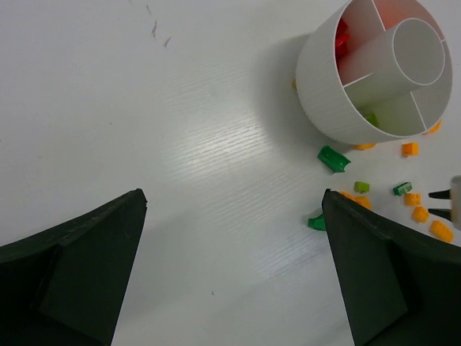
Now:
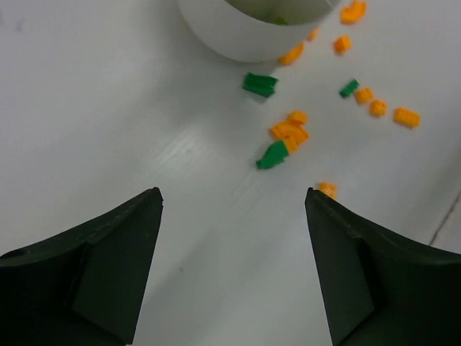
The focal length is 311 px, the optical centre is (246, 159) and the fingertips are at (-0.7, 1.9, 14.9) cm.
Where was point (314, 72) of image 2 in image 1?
[379, 164]
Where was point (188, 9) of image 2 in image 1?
[306, 81]
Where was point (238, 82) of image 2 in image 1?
[315, 150]
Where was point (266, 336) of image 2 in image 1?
out of view
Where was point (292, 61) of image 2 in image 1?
[365, 149]
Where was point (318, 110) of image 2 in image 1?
[371, 198]
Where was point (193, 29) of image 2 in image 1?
[299, 95]
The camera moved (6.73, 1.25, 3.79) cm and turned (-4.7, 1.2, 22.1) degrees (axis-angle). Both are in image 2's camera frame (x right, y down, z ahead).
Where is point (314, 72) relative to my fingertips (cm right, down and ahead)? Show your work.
Match in image 1: (379, 164)
Lens distortion: small
Without the rotation = (379, 164) rotated by (4.7, -1.2, -22.1) degrees = (360, 90)
Shift in x = 360 - 314 = 46 px
Pixels from centre = 360 - 246 = 114 px
Depth = (focal length × move right - pixels from centre × move ahead) / shift = (311 × 6.73 - 114 × 3.79) / 46 = (2093.03 - 432.06) / 46 = 1660.97 / 46 = 36.1 cm
Right of the camera = (x - centre x) × depth / focal length = (314 - 246) × 36.1 / 311 = 7.9 cm
Down from the camera = (y - centre y) × depth / focal length = (72 - 159) × 36.1 / 311 = -10.1 cm
Offset = (right, down, depth) - fingertips = (7.9, -10.1, 36.1) - (-0.7, 1.9, 14.9) = (8.6, -12.0, 21.2) cm
Between the fingers? no
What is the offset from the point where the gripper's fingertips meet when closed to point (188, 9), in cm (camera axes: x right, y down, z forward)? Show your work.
Match in image 1: (306, 81)
Lens distortion: small
Without the rotation = (306, 81) rotated by (4.7, -1.2, -22.1) degrees = (262, 38)
Shift in x = 262 - 188 = 74 px
Pixels from centre = 262 - 246 = 16 px
Depth = (focal length × move right - pixels from centre × move ahead) / shift = (311 × 6.73 - 16 × 3.79) / 74 = (2093.03 - 60.64) / 74 = 2032.39 / 74 = 27.5 cm
Right of the camera = (x - centre x) × depth / focal length = (188 - 246) × 27.5 / 311 = -5.1 cm
Down from the camera = (y - centre y) × depth / focal length = (9 - 159) × 27.5 / 311 = -13.3 cm
Offset = (right, down, depth) - fingertips = (-5.1, -13.3, 27.5) - (-0.7, 1.9, 14.9) = (-4.4, -15.2, 12.6) cm
Between the fingers? no
